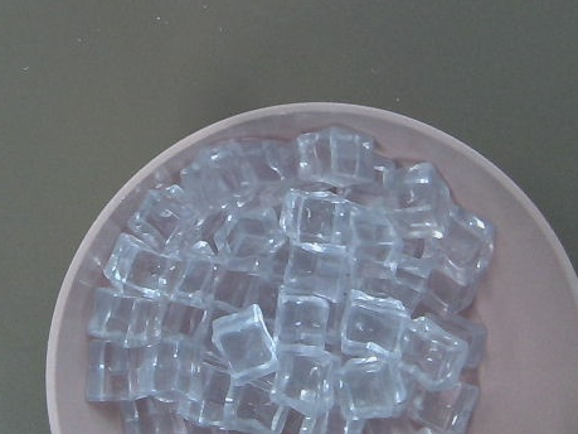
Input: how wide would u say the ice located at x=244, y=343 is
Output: 2.1 cm
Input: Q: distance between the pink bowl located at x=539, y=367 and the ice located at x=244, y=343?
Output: 11.8 cm
